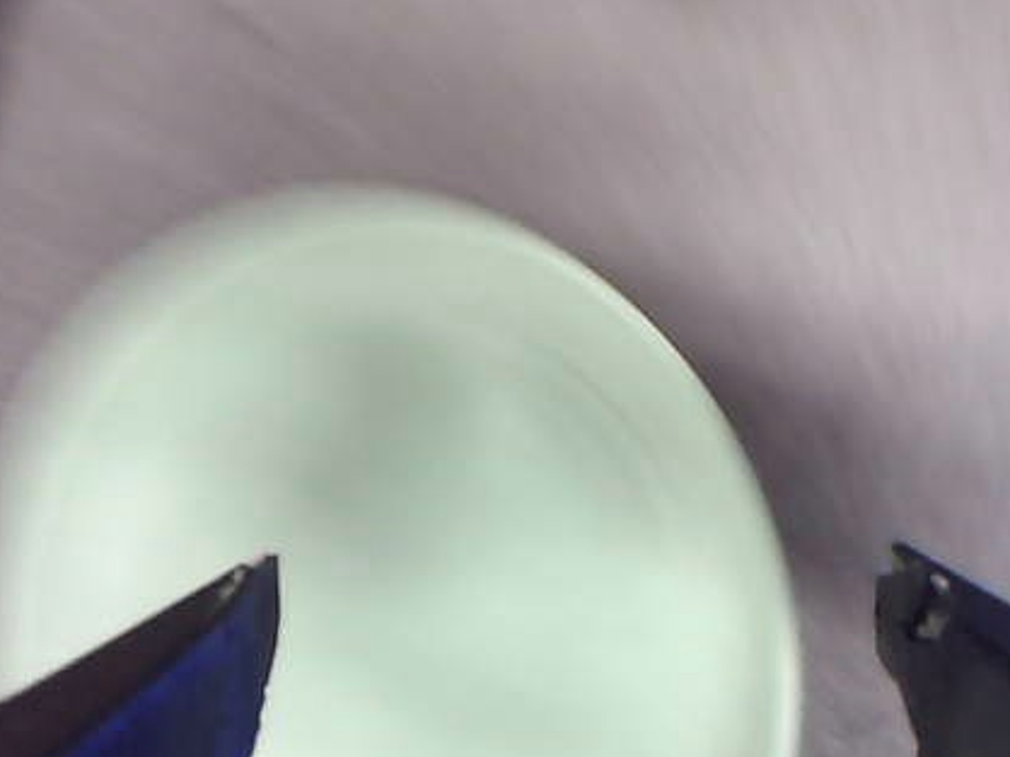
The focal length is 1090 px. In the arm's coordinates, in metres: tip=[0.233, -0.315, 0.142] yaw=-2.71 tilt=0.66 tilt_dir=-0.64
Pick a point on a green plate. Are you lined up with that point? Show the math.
Green plate: at (532, 712)
Where the gripper would land if lowered vertically: (787, 590)
Error right in the picture ≈ -0.063 m
Error up in the picture ≈ -0.028 m
Picture right, in the arm's axes = (cos(yaw), sin(yaw)) = (cos(-2.71), sin(-2.71)) = (-0.908, -0.418)
Picture up, in the arm's axes = (-sin(yaw), cos(yaw)) = (0.418, -0.908)
Move = error right · picture right + error up · picture up = -0.063 · (-0.908, -0.418) + (-0.028) · (0.418, -0.908) = (0.046, 0.052) m
New position = tip + move = (0.233, -0.315) + (0.046, 0.052) = (0.279, -0.263) m
Length of the move = √(0.046² + 0.052²) = 0.069 m
Lined up (within 0.02 m)? 0.069 ≥ 0.02, so no
